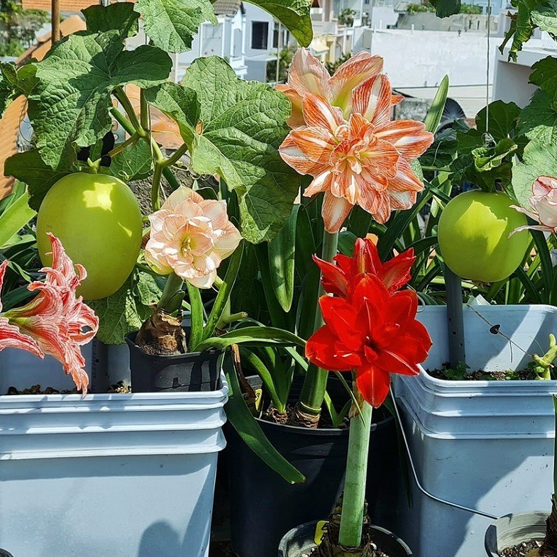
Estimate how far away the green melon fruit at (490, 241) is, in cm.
119.0
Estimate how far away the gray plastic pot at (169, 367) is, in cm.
117.7
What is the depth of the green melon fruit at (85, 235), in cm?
105.7
